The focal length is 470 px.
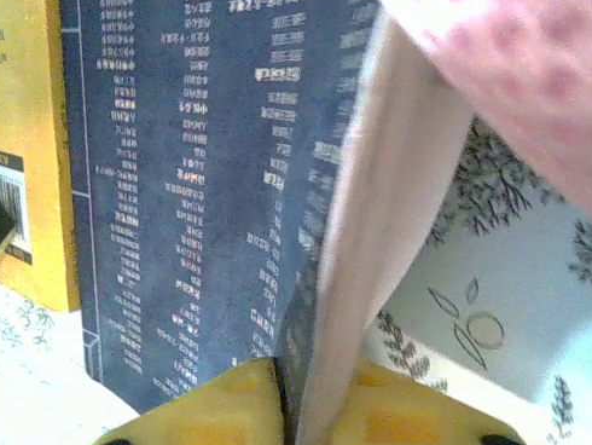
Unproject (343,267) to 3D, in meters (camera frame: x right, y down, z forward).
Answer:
(0.007, 0.007, 0.073)

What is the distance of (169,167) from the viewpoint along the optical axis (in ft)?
0.403

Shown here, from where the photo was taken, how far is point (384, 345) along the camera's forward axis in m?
0.111

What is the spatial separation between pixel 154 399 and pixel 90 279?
1.73 inches

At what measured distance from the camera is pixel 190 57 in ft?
0.362

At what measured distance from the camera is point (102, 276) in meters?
0.152

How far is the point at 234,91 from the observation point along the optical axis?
0.343 feet

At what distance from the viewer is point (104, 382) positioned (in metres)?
0.165

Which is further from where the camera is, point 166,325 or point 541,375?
point 166,325

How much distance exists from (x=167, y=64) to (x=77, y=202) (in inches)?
2.41

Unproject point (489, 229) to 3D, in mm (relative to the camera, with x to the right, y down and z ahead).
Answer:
(38, 1, 92)

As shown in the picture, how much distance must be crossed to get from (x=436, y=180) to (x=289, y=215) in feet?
0.107

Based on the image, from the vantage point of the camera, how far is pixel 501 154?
3.44 inches

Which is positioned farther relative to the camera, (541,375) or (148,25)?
(148,25)

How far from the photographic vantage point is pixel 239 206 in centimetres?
11.1

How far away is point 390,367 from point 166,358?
6.8cm

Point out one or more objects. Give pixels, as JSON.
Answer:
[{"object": "pale pink band", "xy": [372, 203]}]

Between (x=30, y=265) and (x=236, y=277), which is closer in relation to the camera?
(x=236, y=277)
